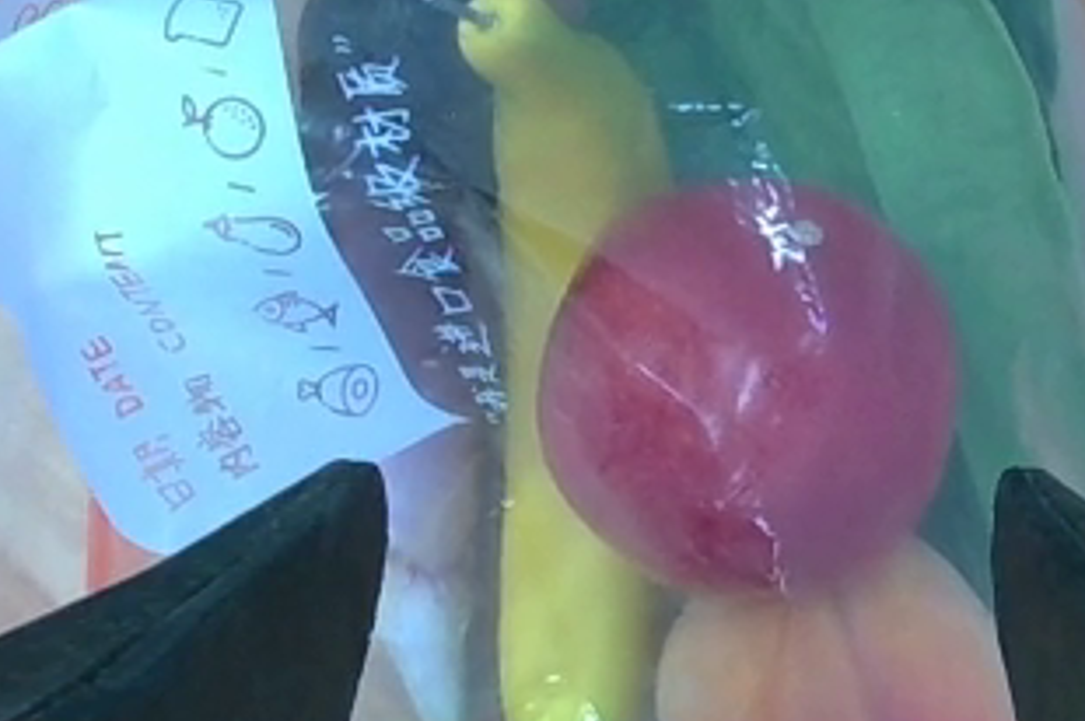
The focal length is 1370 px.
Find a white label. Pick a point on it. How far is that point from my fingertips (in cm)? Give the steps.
Where the fingertips would meet: at (683, 503), depth ≈ 14.9 cm
White label: at (117, 155), depth ≈ 19.5 cm
Forward = object depth − fingertip depth = 19.5 − 14.9 = 4.6 cm
Right of the fingertips ≈ -8.4 cm
Down from the fingertips ≈ -4.4 cm
Total distance = √(forward² + right² + down²) = √(4.6² + (-8.4)² + (-4.4)²) = 10.5 cm
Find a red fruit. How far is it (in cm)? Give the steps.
Location: (747, 365)
Edge pixels: (540, 385), (957, 385)
Span in the image = 957 − 540 = 417 px
True span ≈ 7.2 cm
Depth = focal length × true span / span in the image = 1370 × 7.2 / 417 = 23.7 cm
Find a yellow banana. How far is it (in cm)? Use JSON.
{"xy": [579, 124], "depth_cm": 23.9}
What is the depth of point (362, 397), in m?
0.23
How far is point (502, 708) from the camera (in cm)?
30.0
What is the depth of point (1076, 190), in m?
0.26
